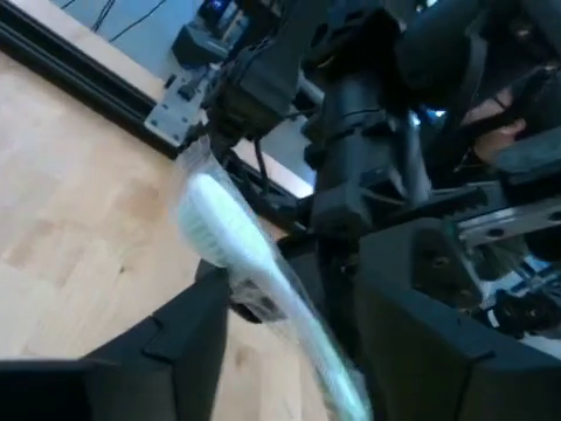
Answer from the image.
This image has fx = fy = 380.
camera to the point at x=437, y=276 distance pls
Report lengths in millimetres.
I'd estimate 145 millimetres.
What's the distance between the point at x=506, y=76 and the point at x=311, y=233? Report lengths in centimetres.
About 11.6 centimetres.
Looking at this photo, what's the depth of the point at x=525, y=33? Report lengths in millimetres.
About 169 millimetres.
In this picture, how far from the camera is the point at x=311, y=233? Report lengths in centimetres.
The camera is 16.8 centimetres from the point at x=311, y=233.
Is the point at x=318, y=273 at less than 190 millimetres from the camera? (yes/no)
Yes
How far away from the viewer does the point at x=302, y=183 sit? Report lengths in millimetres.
664 millimetres.
